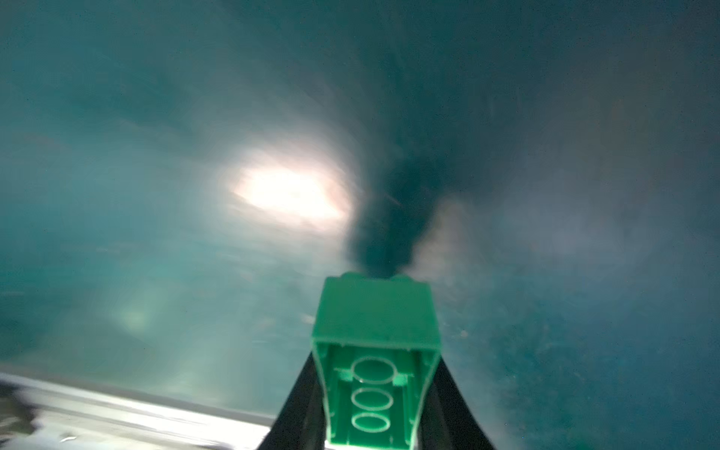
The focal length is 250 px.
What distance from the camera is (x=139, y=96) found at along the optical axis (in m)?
0.096

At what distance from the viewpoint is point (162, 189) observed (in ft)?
0.372

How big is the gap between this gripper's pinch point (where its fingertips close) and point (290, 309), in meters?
0.060

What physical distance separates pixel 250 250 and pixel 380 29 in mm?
104

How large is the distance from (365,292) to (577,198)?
88 millimetres

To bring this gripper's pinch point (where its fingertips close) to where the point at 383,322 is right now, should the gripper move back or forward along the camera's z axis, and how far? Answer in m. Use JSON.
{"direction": "back", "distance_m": 0.025}

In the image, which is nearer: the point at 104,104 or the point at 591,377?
the point at 104,104

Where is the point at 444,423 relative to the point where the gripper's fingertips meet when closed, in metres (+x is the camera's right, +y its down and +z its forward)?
(0.020, -0.005, -0.037)

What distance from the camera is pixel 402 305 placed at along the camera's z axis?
74mm

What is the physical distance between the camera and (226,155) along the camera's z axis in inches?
4.05

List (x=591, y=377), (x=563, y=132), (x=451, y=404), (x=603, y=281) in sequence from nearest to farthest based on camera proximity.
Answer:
1. (x=451, y=404)
2. (x=563, y=132)
3. (x=603, y=281)
4. (x=591, y=377)

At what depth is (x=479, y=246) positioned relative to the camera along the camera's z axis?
11.0 cm

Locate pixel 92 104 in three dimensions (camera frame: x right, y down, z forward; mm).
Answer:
(-106, -38, 99)

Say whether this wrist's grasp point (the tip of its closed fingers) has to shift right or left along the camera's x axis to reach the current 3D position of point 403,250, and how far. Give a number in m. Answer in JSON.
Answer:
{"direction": "right", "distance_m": 0.020}

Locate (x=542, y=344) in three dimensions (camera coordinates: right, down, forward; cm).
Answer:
(9.5, 6.7, 13.2)

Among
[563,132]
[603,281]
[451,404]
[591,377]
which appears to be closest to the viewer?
[451,404]

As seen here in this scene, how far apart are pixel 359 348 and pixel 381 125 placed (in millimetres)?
69

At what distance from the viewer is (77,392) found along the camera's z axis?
20.9 centimetres

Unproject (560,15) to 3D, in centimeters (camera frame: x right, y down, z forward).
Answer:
(5.8, -5.2, 7.3)

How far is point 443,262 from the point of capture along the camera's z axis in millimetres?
116

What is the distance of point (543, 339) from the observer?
0.131 metres

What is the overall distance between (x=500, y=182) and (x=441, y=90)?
40mm

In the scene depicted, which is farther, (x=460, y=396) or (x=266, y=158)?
(x=266, y=158)

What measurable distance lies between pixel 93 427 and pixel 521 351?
37.2cm

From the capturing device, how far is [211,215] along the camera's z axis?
4.61 inches

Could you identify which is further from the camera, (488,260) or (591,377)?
(591,377)

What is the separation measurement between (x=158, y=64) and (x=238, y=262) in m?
0.084
